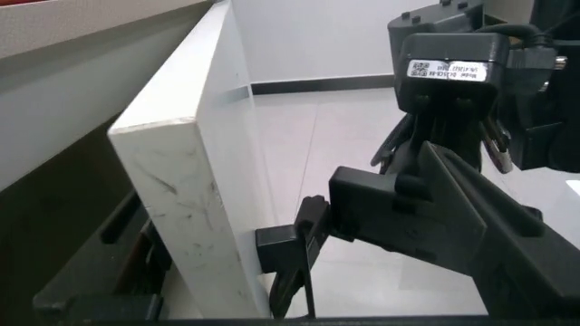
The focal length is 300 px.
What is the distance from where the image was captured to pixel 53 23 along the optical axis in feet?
0.687

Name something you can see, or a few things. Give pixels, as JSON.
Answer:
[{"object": "black handle", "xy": [289, 263]}]

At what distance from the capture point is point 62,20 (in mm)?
217

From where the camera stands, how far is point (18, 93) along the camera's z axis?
0.621 feet
